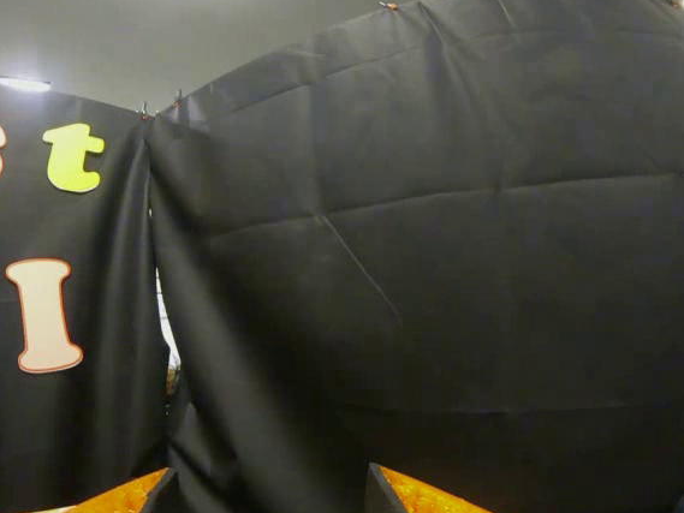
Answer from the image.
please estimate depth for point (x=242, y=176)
0.805m
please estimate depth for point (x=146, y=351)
0.862m
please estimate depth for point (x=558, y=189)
0.491m
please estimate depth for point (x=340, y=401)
0.612m
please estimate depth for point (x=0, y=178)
0.634m
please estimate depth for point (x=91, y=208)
0.882m
